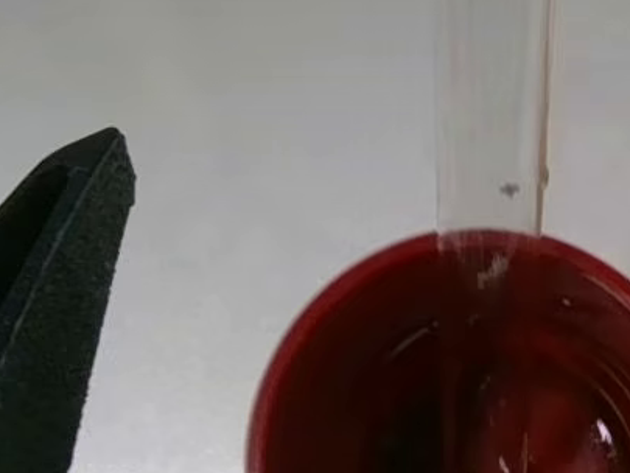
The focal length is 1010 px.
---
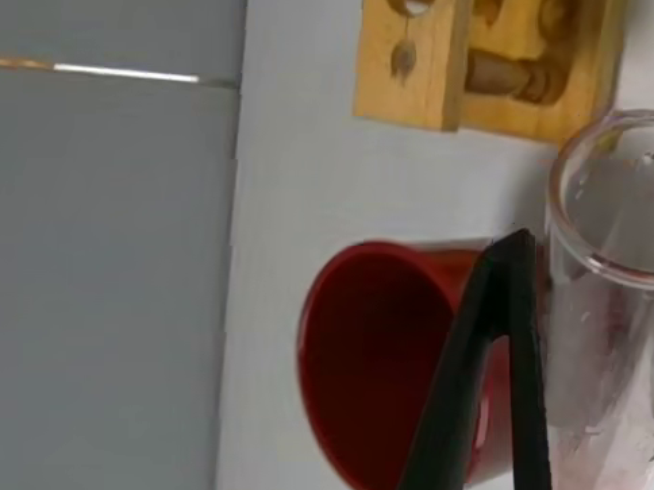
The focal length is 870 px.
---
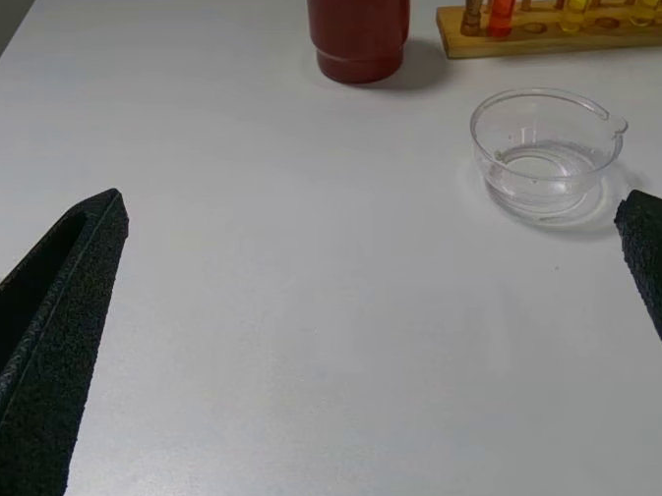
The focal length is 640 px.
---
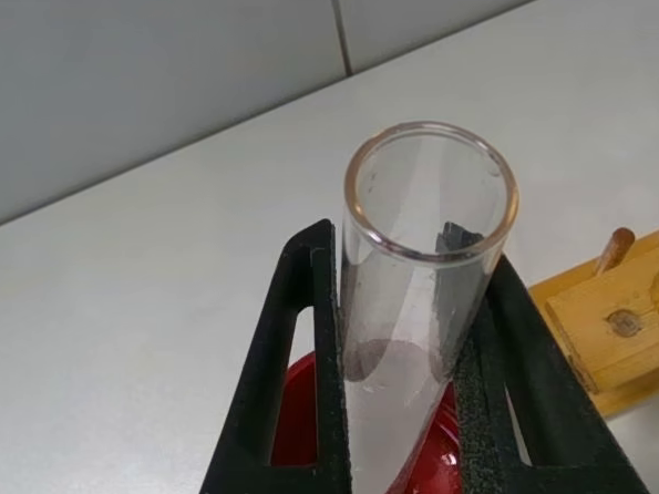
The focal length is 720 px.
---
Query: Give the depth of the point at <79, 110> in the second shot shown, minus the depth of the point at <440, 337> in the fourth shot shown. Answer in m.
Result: 0.315
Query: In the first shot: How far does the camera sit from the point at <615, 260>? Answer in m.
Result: 0.272
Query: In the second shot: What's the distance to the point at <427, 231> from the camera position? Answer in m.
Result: 0.372
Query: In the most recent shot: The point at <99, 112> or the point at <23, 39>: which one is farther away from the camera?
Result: point at <99, 112>
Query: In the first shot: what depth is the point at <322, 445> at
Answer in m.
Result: 0.216
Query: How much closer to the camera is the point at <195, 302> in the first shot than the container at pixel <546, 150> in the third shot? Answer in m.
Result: 0.124
